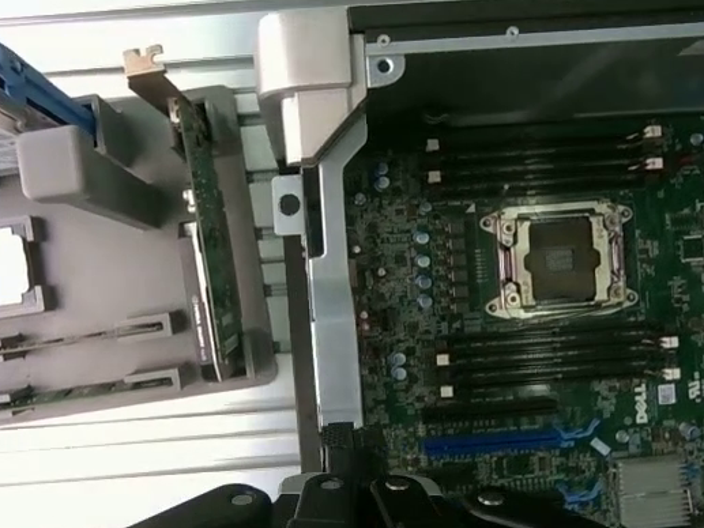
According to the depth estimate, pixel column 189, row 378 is 34.6 cm from the camera.
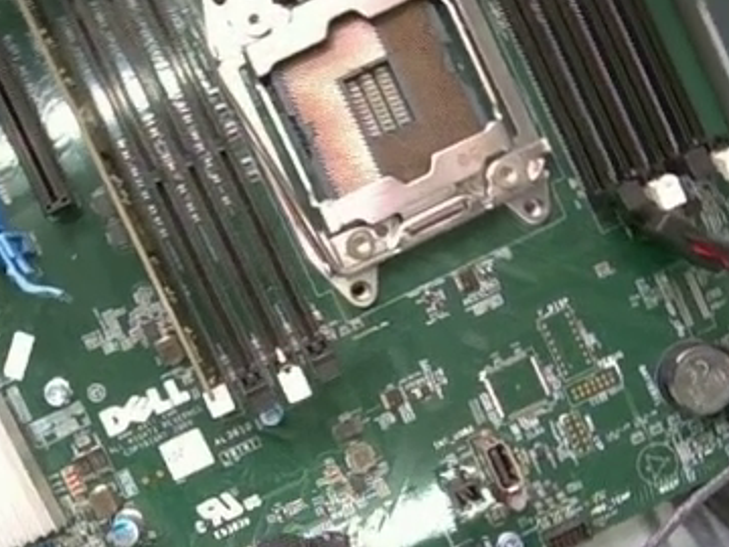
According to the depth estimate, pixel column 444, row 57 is 23.8 cm from the camera.
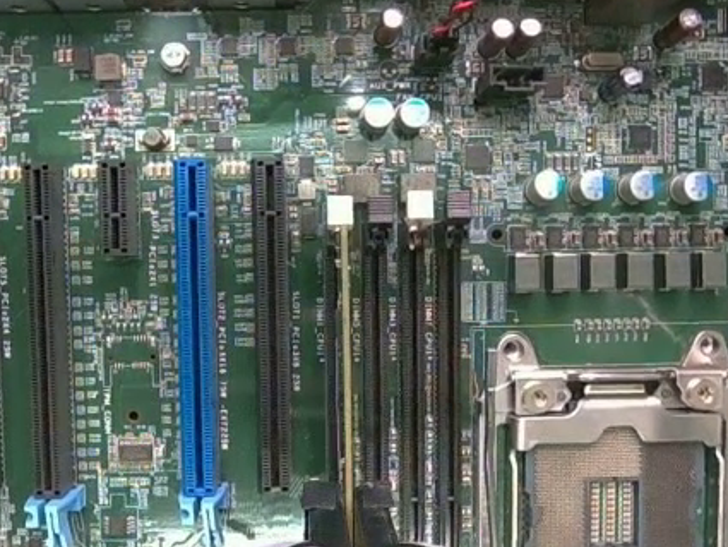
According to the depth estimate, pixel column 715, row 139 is 19.8 cm from the camera.
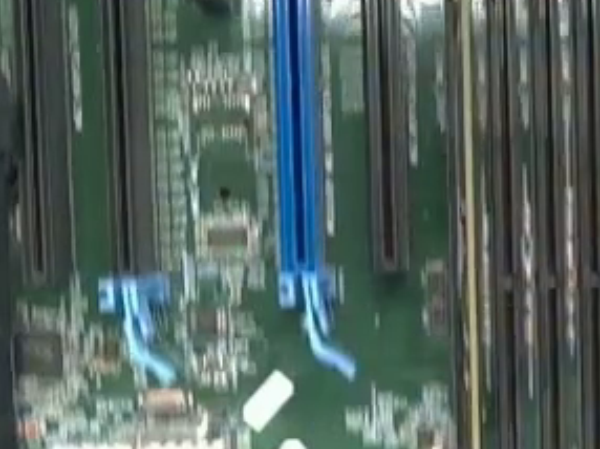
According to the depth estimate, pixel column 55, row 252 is 20.8 cm from the camera.
